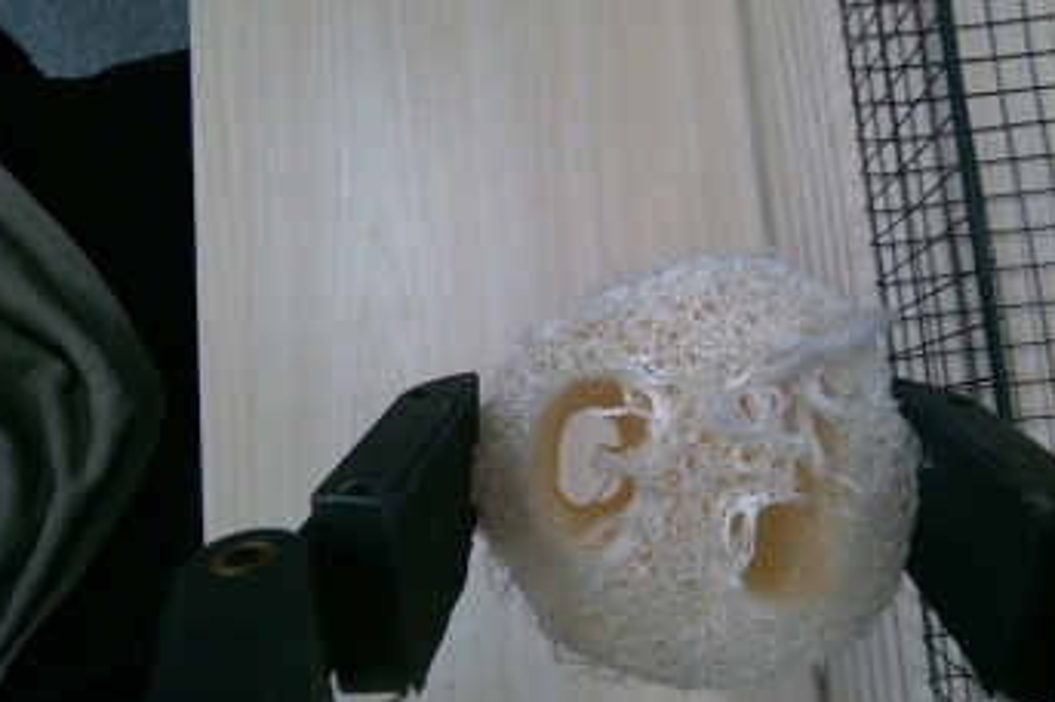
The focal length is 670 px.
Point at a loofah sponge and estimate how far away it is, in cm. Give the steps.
Position in the image: (699, 454)
Opposite edges: (483, 528), (907, 424)
Span in the image = √((907 − 483)² + (528 − 424)²) = 437 px
Real span ≈ 5.8 cm
Depth = focal length × real span / span in the image = 670 × 5.8 / 437 = 8.9 cm
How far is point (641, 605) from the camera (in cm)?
8.4
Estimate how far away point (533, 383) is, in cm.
8.8
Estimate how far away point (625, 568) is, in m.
0.08
